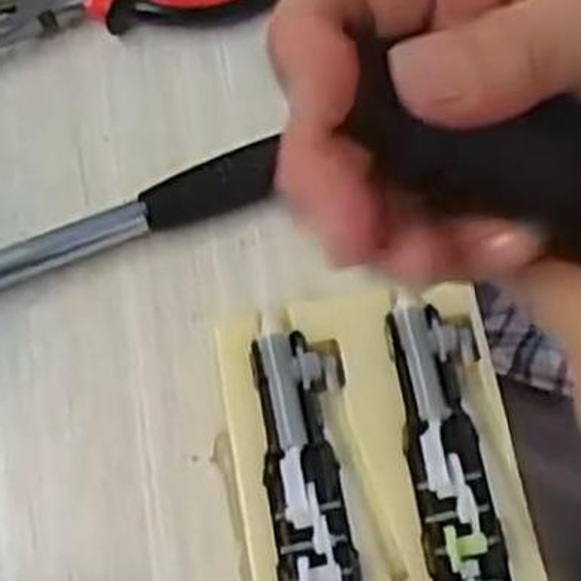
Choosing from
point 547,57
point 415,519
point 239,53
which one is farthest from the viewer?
point 239,53

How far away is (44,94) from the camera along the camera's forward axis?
41.1cm

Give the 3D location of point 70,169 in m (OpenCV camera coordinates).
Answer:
(-0.081, -0.045, 0.393)

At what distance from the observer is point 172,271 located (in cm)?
38.5

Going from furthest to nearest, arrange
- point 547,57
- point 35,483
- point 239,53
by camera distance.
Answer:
point 239,53, point 35,483, point 547,57

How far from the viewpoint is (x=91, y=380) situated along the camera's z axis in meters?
0.376

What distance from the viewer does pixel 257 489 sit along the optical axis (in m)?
0.332

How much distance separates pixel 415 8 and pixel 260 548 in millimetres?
177

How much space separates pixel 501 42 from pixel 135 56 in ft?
0.760

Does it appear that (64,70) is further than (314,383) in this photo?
Yes

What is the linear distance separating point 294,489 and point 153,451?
60mm

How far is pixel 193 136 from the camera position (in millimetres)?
396

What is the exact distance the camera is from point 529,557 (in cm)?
31.8

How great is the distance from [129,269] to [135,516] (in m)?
0.089

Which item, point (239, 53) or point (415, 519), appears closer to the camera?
point (415, 519)

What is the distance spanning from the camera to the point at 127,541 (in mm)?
349

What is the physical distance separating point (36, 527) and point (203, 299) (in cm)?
9.7

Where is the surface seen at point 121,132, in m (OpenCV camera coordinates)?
(-0.063, -0.060, 0.398)

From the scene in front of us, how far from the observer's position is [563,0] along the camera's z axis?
218mm

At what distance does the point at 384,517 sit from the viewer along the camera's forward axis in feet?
1.066

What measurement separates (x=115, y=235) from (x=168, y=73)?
76 mm

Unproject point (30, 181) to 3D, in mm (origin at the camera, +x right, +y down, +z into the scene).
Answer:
(-96, -41, 395)

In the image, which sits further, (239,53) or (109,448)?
(239,53)
